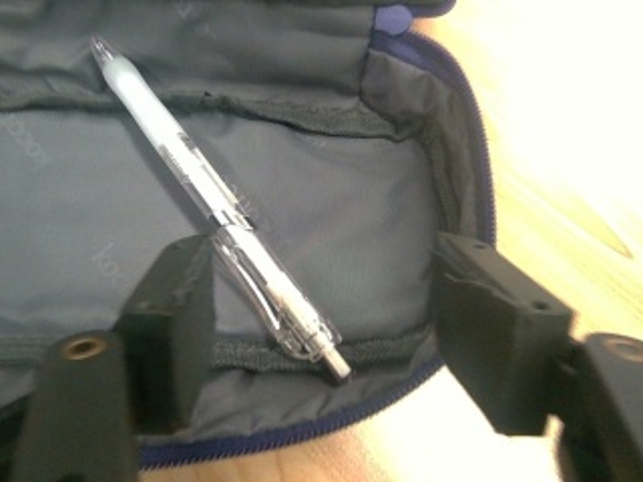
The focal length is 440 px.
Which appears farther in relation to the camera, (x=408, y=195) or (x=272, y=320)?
(x=408, y=195)

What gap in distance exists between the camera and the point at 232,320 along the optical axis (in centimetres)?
13.6

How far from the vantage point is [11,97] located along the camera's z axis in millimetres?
152

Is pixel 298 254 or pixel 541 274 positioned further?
pixel 541 274

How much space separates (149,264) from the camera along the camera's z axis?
0.143m

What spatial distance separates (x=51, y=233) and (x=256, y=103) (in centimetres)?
8.8

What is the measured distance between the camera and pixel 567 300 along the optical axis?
0.177 metres

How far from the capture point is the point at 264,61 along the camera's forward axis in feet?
0.537

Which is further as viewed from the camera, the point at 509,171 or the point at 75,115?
the point at 509,171

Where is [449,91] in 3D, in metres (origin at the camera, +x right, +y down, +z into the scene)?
(0.044, -0.053, 0.158)

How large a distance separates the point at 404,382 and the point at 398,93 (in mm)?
110

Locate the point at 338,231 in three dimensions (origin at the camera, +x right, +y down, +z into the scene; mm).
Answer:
(6, -3, 154)

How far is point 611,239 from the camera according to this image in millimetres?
189

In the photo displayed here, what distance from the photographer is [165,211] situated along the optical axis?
151 mm

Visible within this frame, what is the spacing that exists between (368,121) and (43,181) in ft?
0.407

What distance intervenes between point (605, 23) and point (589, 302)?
145mm

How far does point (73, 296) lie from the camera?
135 millimetres

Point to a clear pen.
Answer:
[218,211]
